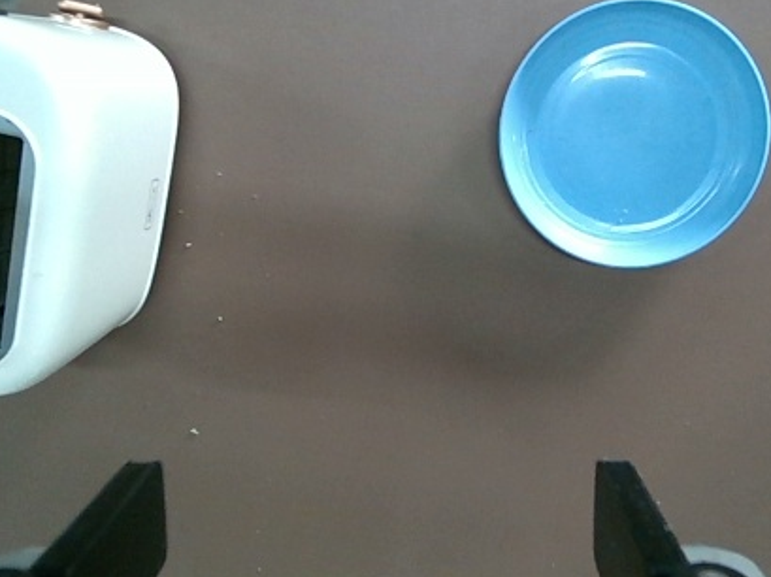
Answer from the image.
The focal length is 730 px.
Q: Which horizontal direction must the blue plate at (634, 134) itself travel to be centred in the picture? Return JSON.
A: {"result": "left"}
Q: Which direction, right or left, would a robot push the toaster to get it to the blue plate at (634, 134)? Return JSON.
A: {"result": "right"}
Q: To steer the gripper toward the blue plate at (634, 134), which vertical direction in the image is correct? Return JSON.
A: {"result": "up"}
